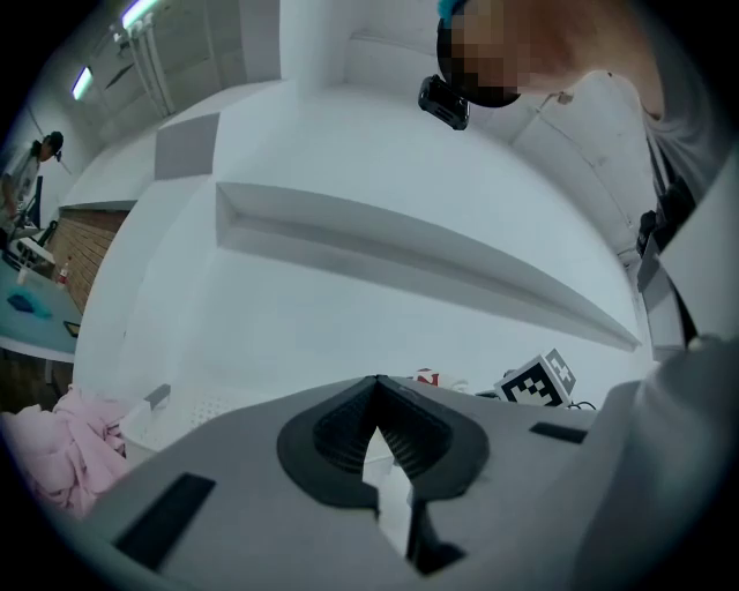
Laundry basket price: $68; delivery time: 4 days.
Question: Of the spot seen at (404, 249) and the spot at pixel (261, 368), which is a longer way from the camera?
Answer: The spot seen at (404, 249).

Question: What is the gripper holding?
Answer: The gripper doesn't appear to be holding anything.

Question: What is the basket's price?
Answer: The laundry basket's price is $68.

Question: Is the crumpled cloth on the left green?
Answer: No, the crumpled cloth on the left is pink.

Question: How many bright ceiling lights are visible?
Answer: Two.

